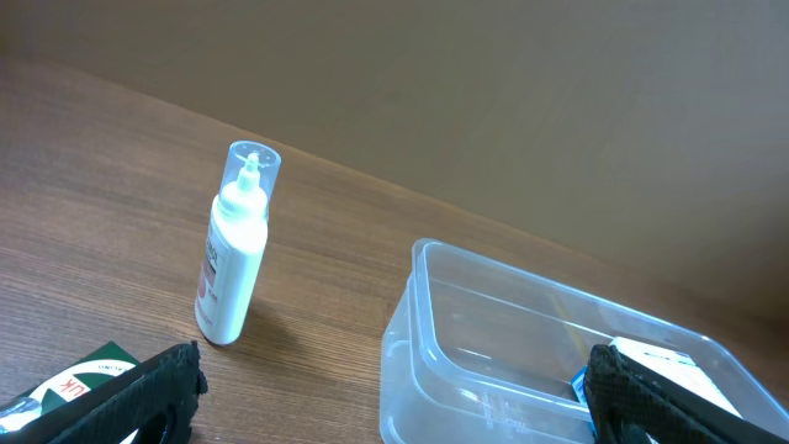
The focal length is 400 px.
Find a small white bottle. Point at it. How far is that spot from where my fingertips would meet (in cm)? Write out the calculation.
Where the fingertips would meet: pixel (392, 364), depth ≈ 9.5 cm
Small white bottle: pixel (237, 239), depth ≈ 23.5 cm
Forward = object depth - fingertip depth = 23.5 - 9.5 = 14.0 cm
Right of the fingertips ≈ -9.2 cm
Down from the fingertips ≈ -2.4 cm
Distance = √(forward² + right² + down²) = √(14.0² + (-9.2)² + (-2.4)²) = 16.9 cm
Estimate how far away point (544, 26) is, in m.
0.514
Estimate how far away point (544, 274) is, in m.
0.580
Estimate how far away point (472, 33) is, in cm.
51.6
